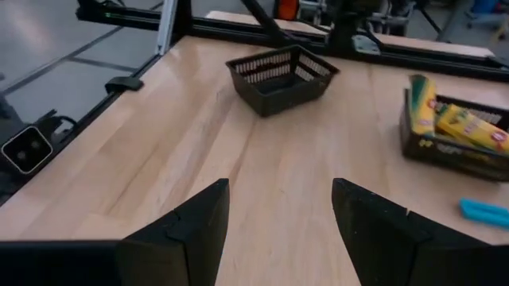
| up-down alignment to the black tray at pixel (281, 76), tool frame | up by 0.4 cm |
| sideways move to the black tray at pixel (281, 76) | right by 3.7 cm |
| TCP to the black tray at pixel (281, 76) along tool axis | 40.1 cm |
